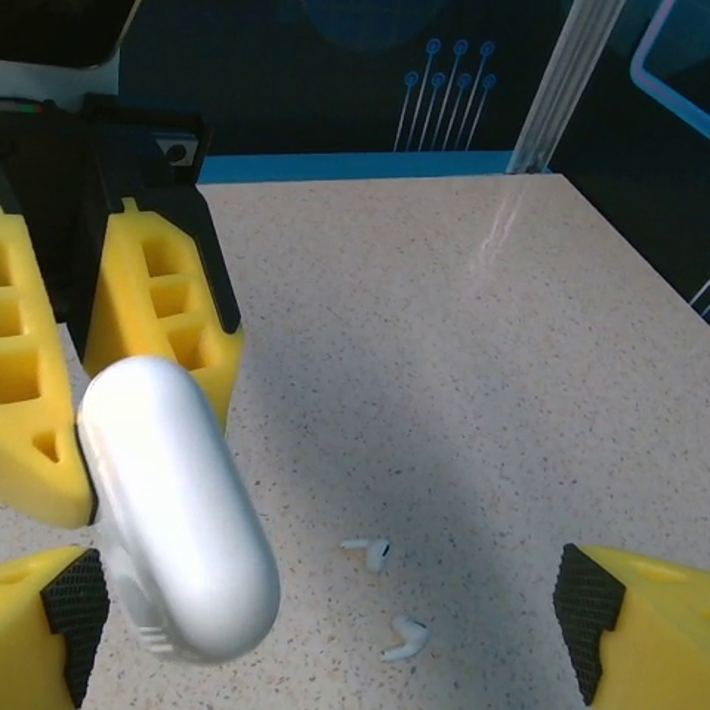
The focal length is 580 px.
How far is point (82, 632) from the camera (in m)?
0.086
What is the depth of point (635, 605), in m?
0.071
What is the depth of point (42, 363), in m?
0.115
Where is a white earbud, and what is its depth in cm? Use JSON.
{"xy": [413, 632], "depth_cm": 34.8}
